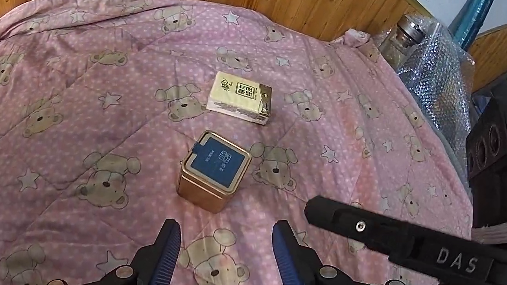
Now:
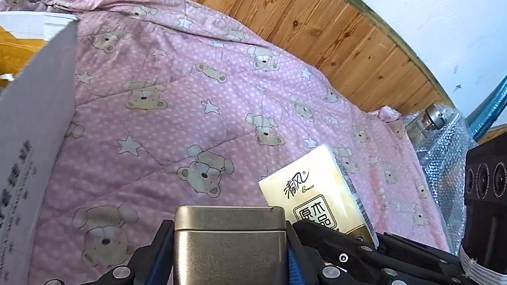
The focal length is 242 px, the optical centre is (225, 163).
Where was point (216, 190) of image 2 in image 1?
[122, 198]
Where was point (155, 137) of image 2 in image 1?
[52, 159]
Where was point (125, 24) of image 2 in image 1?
[18, 46]
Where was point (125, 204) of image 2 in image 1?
[33, 244]
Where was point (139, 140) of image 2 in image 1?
[37, 170]
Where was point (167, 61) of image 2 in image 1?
[60, 67]
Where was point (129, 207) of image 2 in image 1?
[37, 246]
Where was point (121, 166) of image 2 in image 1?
[24, 204]
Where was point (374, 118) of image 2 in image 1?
[339, 46]
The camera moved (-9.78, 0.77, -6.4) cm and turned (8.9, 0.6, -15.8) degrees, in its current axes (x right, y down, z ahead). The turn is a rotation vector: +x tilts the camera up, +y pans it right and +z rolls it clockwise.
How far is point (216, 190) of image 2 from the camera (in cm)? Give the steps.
Same point in image 1: (122, 198)
Lens distortion: too large to triangulate
Depth ≈ 26.1 cm
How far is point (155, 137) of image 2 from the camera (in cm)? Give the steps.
Same point in image 1: (52, 159)
Lens distortion: too large to triangulate
Depth ≈ 26.6 cm
